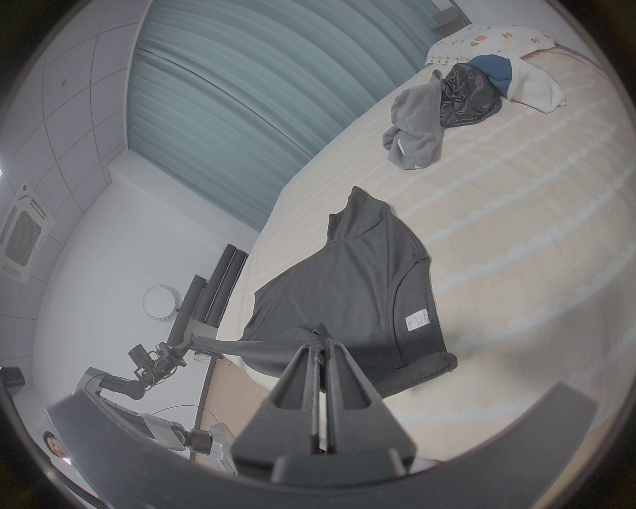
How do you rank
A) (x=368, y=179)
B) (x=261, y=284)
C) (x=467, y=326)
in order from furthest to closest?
(x=261, y=284) → (x=368, y=179) → (x=467, y=326)

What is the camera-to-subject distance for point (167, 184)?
2.003 metres

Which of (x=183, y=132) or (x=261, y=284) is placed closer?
(x=261, y=284)

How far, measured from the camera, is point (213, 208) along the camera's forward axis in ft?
7.782

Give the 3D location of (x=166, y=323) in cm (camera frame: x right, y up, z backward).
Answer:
(-199.4, -90.7, -170.7)

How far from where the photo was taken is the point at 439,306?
0.182m

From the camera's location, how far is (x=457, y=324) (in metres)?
0.153

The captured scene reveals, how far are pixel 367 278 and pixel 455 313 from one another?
0.495ft

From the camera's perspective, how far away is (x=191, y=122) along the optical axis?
1318 mm

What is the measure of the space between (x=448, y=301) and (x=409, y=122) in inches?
13.82

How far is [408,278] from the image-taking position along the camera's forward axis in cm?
23.1

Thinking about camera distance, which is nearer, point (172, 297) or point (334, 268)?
point (334, 268)

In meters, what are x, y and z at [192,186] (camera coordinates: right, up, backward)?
(-1.899, 1.028, -2.144)

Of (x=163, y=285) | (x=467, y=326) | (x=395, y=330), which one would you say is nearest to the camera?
(x=467, y=326)

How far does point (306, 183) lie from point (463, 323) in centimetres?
101.0

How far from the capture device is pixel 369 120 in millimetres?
748

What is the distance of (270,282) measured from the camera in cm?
61.9

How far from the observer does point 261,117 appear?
129.5 cm

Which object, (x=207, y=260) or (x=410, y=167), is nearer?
(x=410, y=167)

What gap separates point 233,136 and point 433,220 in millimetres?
2034

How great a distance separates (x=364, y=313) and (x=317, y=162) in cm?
110.5

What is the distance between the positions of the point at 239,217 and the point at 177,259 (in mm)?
1161

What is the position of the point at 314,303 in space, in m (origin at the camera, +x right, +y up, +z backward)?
(-0.006, -0.108, -0.369)
